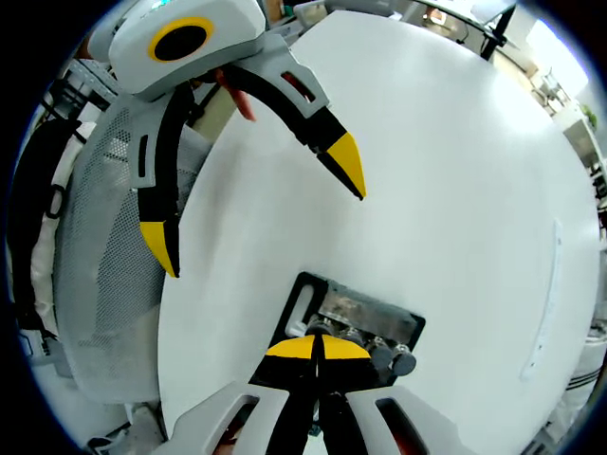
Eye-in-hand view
From the lens, the spot at <367, 158> is about 20.2 centimetres away.
From the lens, the vise seen at <313, 294> is about 18.8 centimetres away.
From the lens, the spot at <331, 288> is about 15.4 centimetres away.
From the lens, the spot at <184, 287> is about 20.3 centimetres away.
From the lens, the spot at <404, 141> is about 20.1 centimetres away.
From the lens, the spot at <210, 187> is about 21.4 centimetres away.
